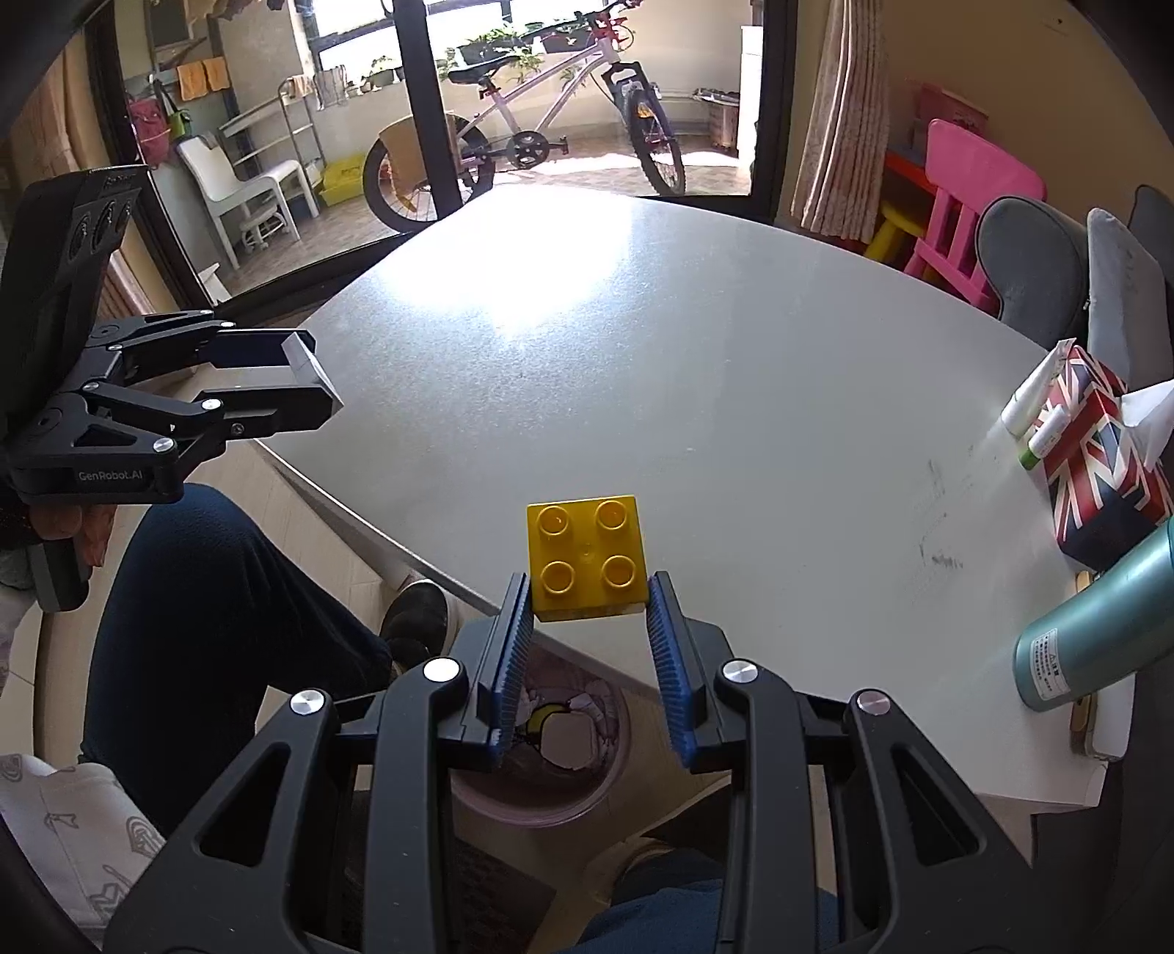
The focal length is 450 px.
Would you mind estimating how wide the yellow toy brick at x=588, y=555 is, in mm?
31 mm
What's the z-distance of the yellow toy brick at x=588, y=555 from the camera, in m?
0.121 m
